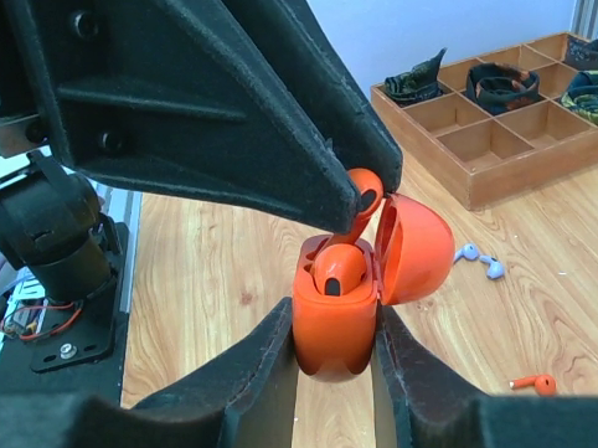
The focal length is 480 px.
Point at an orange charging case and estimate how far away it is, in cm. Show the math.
Pixel: (408, 262)
Edges: (303, 370), (413, 200)
Span in pixels = √((413 − 303)² + (370 − 200)²) = 202 px
Actual span ≈ 4.9 cm
Depth = focal length × actual span ÷ span in pixels = 480 × 4.9 ÷ 202 = 11.6 cm
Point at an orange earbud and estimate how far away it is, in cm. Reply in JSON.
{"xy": [544, 384], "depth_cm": 36.2}
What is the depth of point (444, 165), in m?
0.552
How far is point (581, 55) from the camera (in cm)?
65.0
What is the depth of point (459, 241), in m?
0.502
